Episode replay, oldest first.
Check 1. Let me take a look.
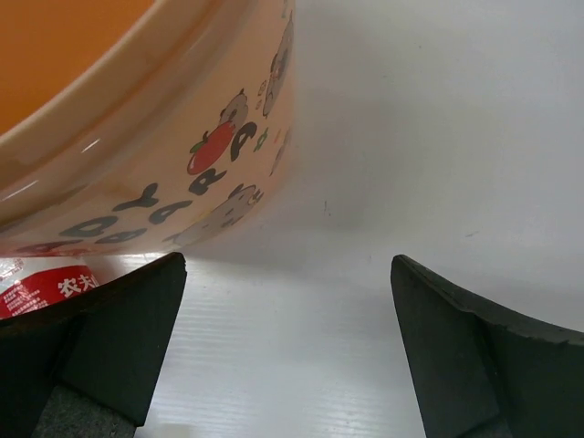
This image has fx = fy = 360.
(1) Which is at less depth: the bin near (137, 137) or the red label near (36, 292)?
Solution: the bin
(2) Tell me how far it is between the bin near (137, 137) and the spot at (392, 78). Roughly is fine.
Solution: 11 inches
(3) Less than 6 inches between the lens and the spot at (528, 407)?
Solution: yes
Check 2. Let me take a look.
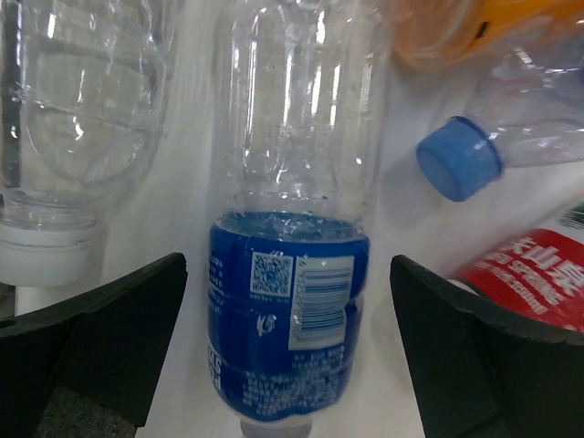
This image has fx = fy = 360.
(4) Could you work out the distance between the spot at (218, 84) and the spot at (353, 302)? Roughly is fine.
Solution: 4 inches
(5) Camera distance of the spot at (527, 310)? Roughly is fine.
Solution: 6 inches
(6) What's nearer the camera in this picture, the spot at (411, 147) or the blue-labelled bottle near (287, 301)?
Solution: the blue-labelled bottle near (287, 301)
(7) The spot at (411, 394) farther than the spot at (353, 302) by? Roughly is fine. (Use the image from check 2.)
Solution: 3 inches
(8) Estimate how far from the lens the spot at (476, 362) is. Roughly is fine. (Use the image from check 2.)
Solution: 3 inches
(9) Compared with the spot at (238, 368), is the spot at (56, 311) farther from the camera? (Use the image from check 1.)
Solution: no
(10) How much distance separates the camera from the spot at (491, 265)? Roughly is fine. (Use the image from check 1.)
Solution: 12 inches
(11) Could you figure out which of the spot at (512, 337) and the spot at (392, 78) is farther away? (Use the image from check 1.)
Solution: the spot at (392, 78)
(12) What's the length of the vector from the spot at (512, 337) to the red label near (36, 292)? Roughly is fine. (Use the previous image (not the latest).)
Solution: 11 inches
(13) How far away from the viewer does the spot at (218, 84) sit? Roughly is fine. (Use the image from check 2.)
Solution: 6 inches
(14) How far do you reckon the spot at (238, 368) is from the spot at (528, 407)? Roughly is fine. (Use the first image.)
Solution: 10 inches
